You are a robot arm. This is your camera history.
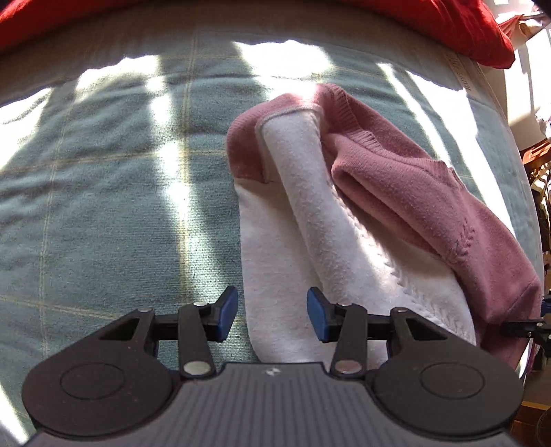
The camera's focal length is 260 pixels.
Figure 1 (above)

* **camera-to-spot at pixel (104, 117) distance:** 22.3cm
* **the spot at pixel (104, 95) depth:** 22.9cm
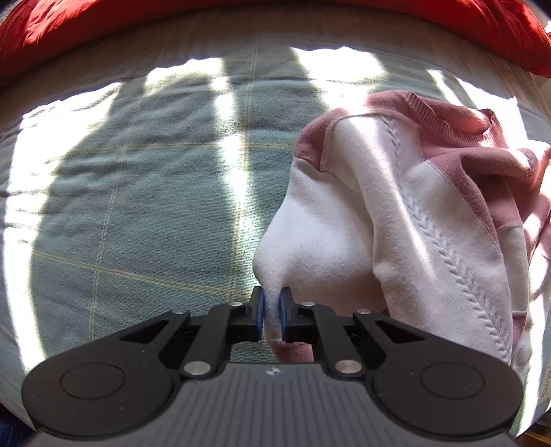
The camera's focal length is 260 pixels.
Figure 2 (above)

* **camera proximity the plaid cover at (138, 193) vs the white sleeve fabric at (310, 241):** the white sleeve fabric
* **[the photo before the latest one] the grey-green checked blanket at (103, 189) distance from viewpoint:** 21.0cm
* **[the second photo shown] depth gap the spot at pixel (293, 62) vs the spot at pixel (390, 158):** 7.6cm
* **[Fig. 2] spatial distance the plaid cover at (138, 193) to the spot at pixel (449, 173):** 33.0cm
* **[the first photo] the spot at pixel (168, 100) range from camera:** 24.0cm
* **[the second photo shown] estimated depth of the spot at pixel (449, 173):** 20.1cm
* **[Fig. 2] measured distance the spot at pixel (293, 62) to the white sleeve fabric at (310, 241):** 26.7cm
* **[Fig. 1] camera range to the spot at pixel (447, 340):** 6.3cm
